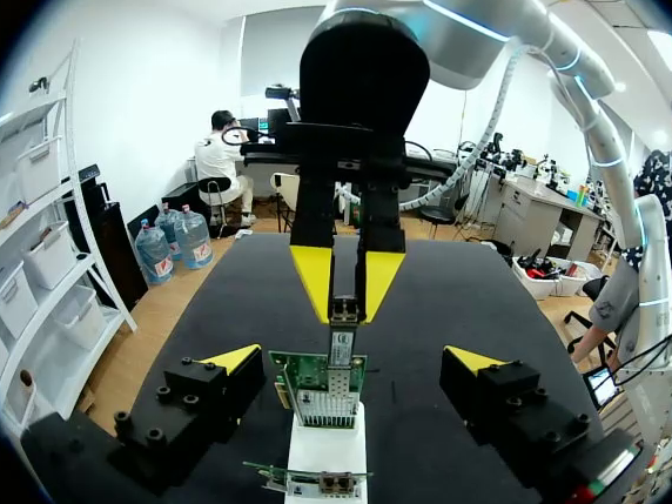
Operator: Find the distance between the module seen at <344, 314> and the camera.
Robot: ~4.5 inches
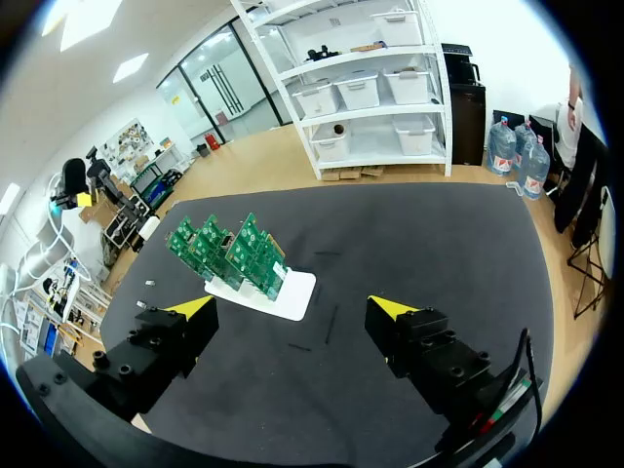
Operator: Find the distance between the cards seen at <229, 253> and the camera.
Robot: ~8.3 inches
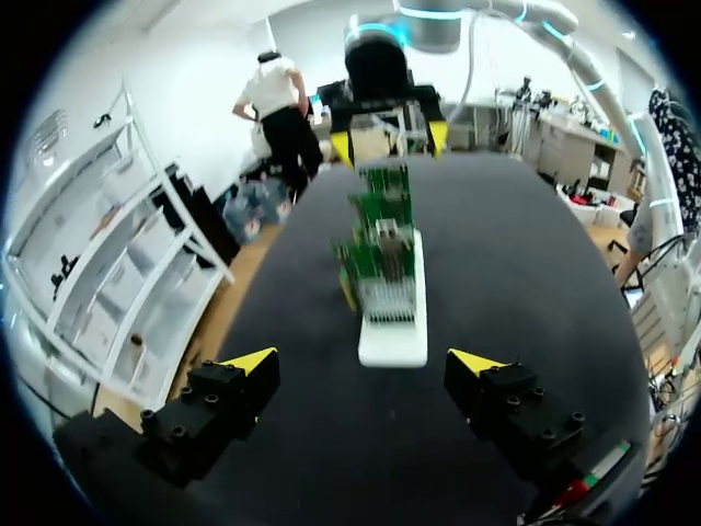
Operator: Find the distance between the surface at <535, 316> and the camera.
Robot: ~9.4 inches
